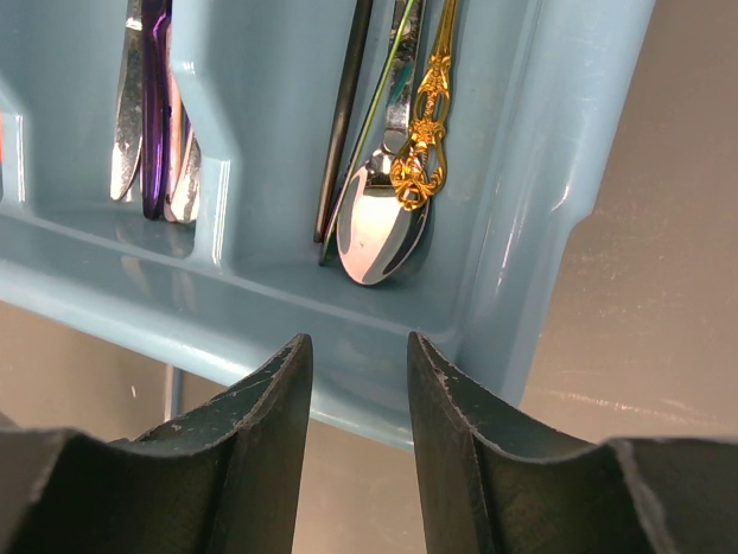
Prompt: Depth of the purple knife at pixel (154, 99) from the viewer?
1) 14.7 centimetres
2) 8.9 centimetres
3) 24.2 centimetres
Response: 3

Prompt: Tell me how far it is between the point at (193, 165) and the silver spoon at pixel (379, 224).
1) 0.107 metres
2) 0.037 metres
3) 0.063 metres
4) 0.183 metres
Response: 1

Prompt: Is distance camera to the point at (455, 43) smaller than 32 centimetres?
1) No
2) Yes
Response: 2

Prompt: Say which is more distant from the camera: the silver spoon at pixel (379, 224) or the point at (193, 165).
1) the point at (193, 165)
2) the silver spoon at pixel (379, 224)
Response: 1

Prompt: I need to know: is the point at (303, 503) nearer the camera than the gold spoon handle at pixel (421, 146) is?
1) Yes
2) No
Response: 2

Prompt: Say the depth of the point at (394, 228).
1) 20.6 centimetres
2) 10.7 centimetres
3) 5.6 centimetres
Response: 1

